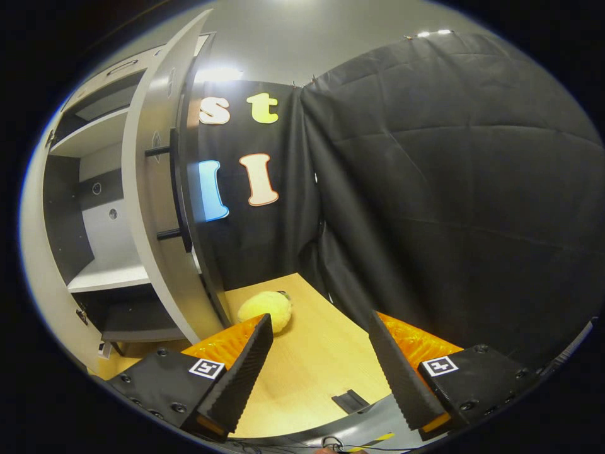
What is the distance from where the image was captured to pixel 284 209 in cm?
109.7

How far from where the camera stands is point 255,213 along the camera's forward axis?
98.8 cm

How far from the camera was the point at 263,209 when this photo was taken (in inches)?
39.93

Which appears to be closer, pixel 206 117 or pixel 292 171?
pixel 206 117

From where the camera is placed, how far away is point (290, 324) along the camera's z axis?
67.2 cm

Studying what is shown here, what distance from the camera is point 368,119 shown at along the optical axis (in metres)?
0.676

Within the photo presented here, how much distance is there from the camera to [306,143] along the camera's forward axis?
3.547 ft

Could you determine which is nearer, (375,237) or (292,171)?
(375,237)

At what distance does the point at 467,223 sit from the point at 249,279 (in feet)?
3.291

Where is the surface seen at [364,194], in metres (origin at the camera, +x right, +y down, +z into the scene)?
(0.267, -0.161, 0.825)

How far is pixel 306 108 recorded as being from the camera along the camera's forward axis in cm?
101.7

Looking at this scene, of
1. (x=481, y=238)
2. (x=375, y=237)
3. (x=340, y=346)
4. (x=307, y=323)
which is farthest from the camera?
(x=375, y=237)

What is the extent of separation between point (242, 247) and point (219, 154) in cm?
52.4

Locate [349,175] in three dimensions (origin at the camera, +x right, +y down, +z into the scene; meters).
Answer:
(0.215, -0.273, 0.883)

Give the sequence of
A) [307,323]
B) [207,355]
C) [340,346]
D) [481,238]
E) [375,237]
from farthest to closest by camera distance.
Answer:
[375,237] > [307,323] > [340,346] > [481,238] > [207,355]

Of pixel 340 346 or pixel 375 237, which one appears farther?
pixel 375 237

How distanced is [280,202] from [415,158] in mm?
728

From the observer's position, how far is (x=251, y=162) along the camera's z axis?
94.6 centimetres

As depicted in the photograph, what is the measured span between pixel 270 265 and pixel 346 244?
433 millimetres

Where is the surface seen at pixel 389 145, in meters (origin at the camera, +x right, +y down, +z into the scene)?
(0.318, -0.350, 0.636)

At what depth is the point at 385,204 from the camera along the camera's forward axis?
73.0 cm

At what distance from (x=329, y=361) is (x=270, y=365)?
0.192 meters

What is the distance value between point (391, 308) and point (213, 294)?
794 millimetres
